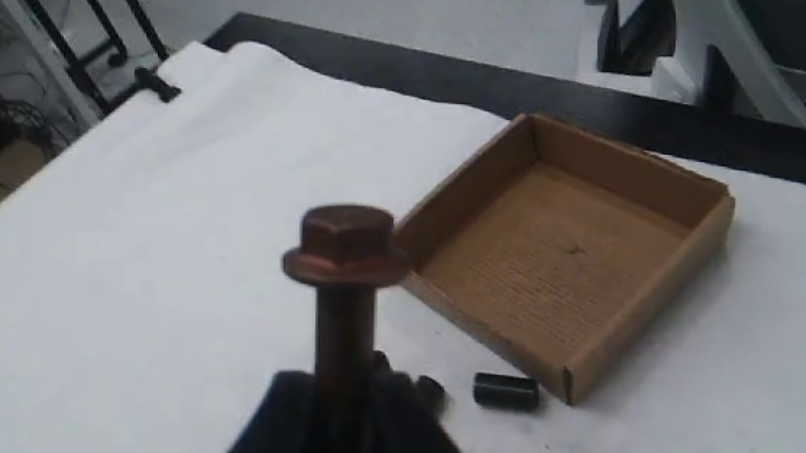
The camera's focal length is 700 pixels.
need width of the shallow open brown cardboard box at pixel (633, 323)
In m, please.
0.163
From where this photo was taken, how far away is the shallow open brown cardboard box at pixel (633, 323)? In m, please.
0.394
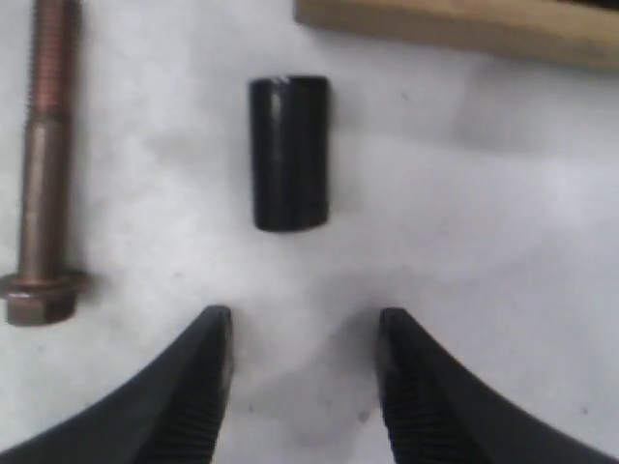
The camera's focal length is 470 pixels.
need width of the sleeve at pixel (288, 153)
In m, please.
0.017
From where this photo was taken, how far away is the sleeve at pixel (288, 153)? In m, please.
0.102
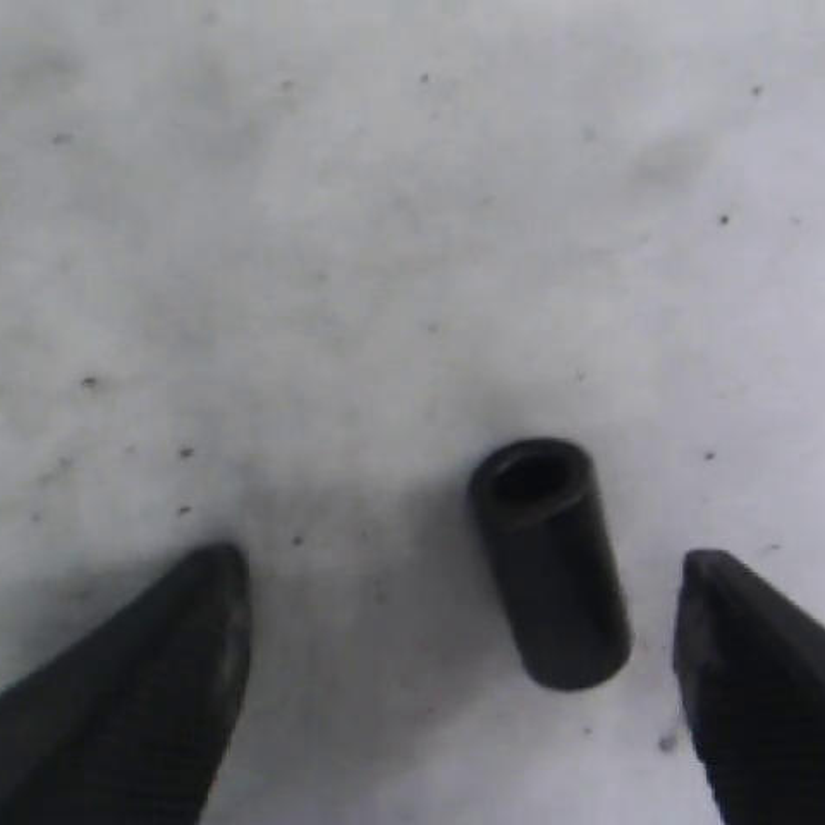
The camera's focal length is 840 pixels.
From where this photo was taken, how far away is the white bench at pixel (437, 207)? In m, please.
0.104
